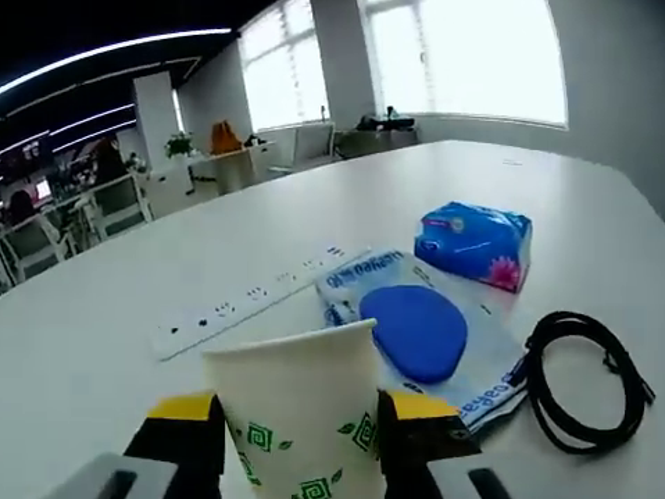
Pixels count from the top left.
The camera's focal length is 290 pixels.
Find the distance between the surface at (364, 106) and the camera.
~279.5 cm

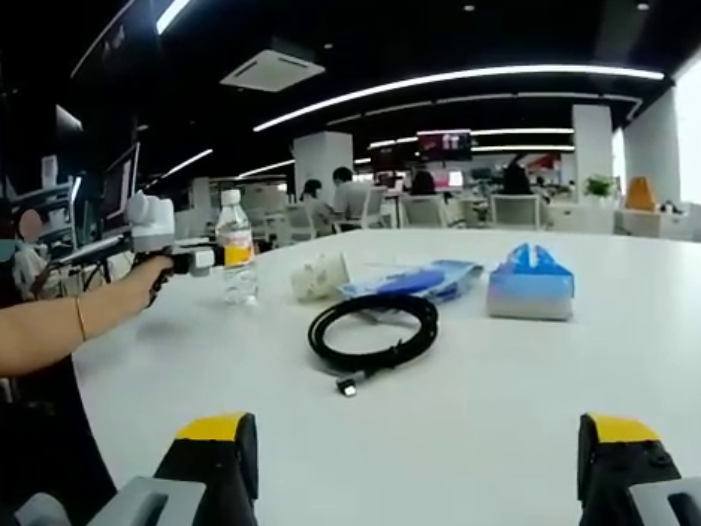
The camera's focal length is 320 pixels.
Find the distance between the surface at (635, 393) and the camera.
~14.9 cm

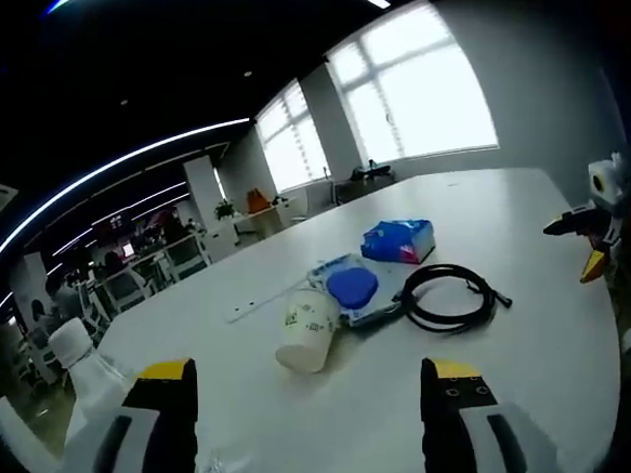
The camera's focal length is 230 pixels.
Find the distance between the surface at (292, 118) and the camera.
~407.0 cm

